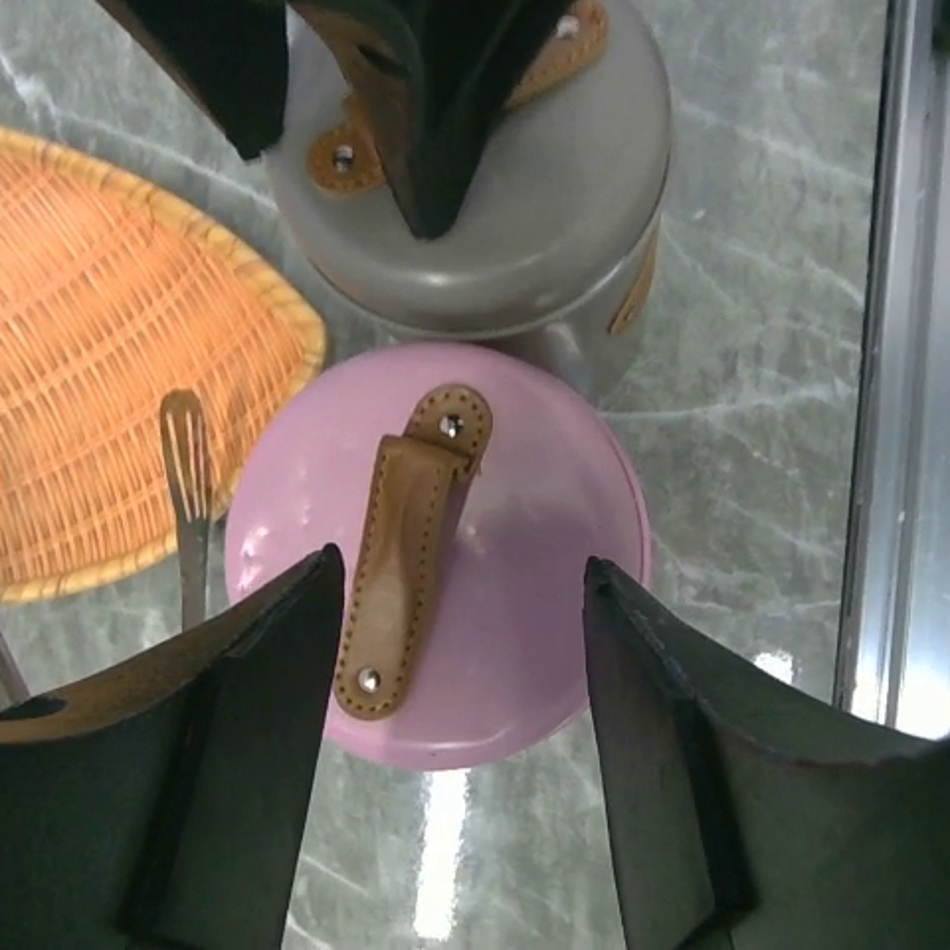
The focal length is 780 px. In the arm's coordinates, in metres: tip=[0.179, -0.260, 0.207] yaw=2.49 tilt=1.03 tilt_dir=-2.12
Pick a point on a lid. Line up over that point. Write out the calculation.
Lid: pixel (545, 499)
Going straight down, the gripper lands at: (489, 575)
Gap right in the picture: about 0.013 m
Gap up in the picture: about 0.018 m
Picture right, in the arm's axes = (cos(yaw), sin(yaw)) = (cos(2.49), sin(2.49)) = (-0.795, 0.606)
Picture up, in the arm's axes = (-sin(yaw), cos(yaw)) = (-0.606, -0.795)
Move = gap right * picture right + gap up * picture up = 0.013 * (-0.795, 0.606) + 0.018 * (-0.606, -0.795) = (-0.021, -0.006) m
Goal = tip + move = (0.179, -0.260) + (-0.021, -0.006) = (0.158, -0.266) m
Distance to move = sqrt((-0.021)^2 + (-0.006)^2) = 0.022 m
Lined up before moving (within 0.02 m)? 0.022 >= 0.02, so no
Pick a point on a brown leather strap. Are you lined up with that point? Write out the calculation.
Brown leather strap: pixel (430, 460)
Going straight down, the gripper lands at: (489, 575)
Gap right in the picture: about -0.012 m
Gap up in the picture: about 0.025 m
Picture right, in the arm's axes = (cos(yaw), sin(yaw)) = (cos(2.49), sin(2.49)) = (-0.795, 0.606)
Picture up, in the arm's axes = (-sin(yaw), cos(yaw)) = (-0.606, -0.795)
Move = gap right * picture right + gap up * picture up = -0.012 * (-0.795, 0.606) + 0.025 * (-0.606, -0.795) = (-0.006, -0.027) m
Goal = tip + move = (0.179, -0.260) + (-0.006, -0.027) = (0.173, -0.287) m
Distance to move = sqrt((-0.006)^2 + (-0.027)^2) = 0.028 m
Lined up (within 0.02 m)? 0.028 >= 0.02, so no
